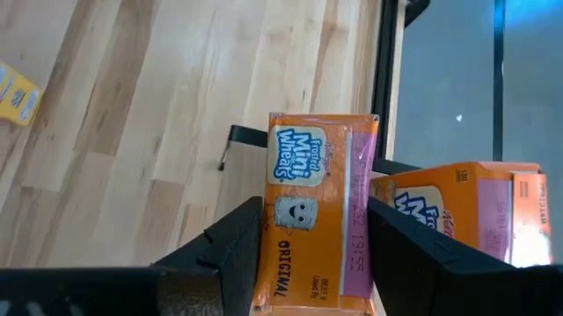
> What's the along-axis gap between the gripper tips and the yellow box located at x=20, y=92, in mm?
190 mm
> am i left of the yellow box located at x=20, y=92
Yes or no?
no
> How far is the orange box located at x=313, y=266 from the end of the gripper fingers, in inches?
1.0 in
